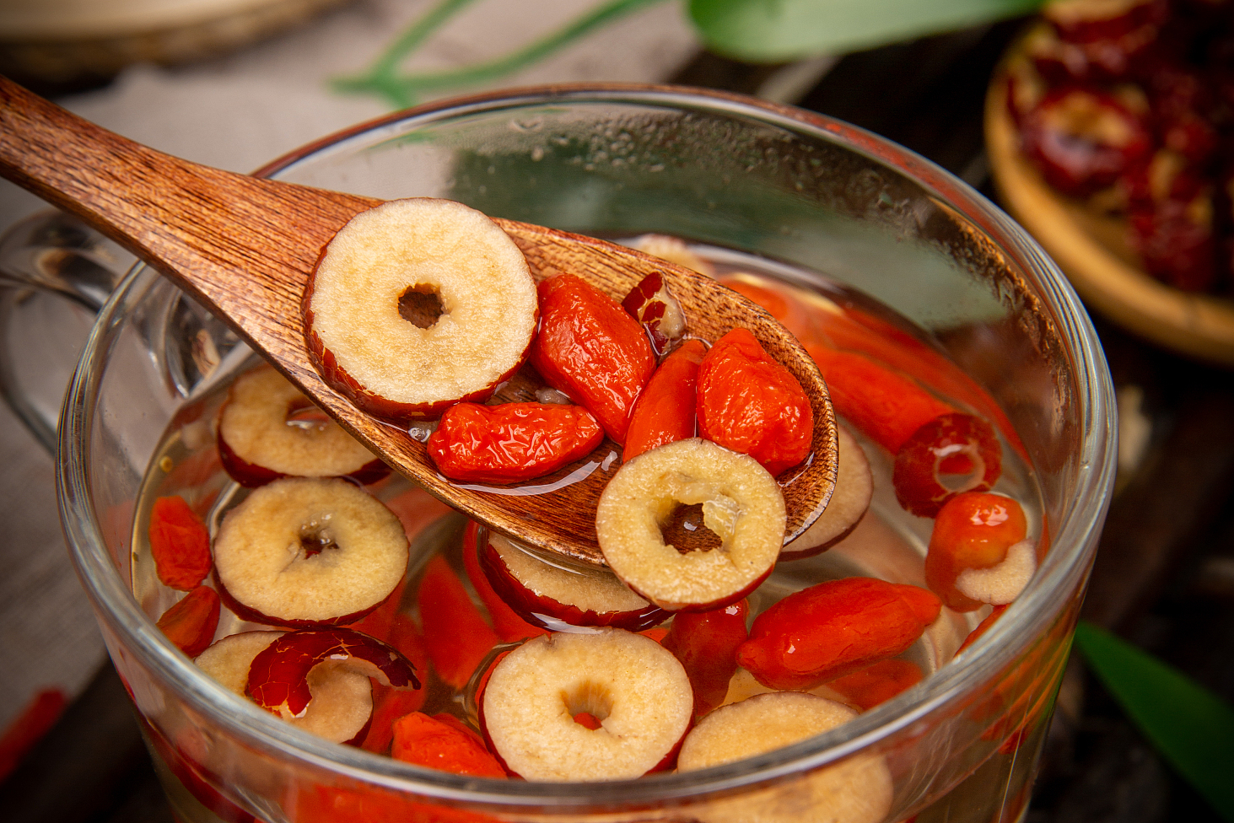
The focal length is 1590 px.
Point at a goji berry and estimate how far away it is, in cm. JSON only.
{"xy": [836, 632], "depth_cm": 13.6}
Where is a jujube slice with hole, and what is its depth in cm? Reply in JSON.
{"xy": [400, 343], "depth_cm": 13.8}
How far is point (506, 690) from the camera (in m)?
0.126
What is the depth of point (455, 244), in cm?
14.1
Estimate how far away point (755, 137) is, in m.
0.156
